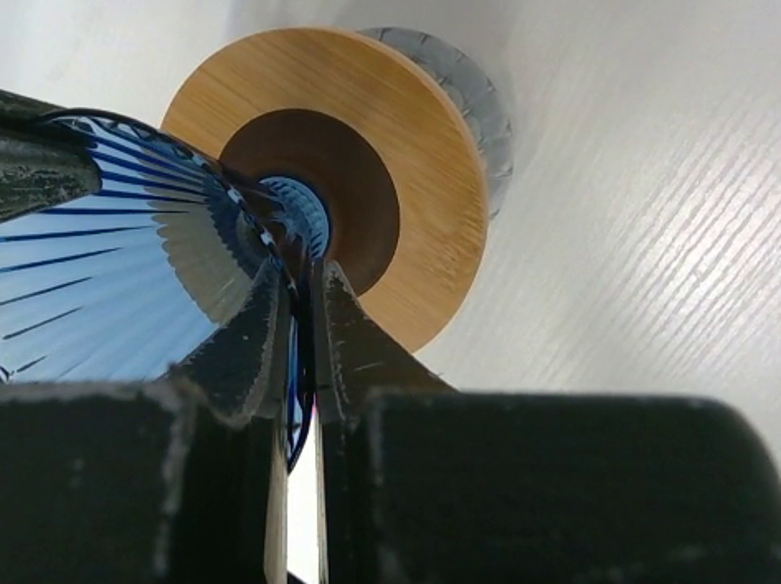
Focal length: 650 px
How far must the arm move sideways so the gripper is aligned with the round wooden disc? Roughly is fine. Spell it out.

ten millimetres right

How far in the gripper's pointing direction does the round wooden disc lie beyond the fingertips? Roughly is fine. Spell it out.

eighty millimetres

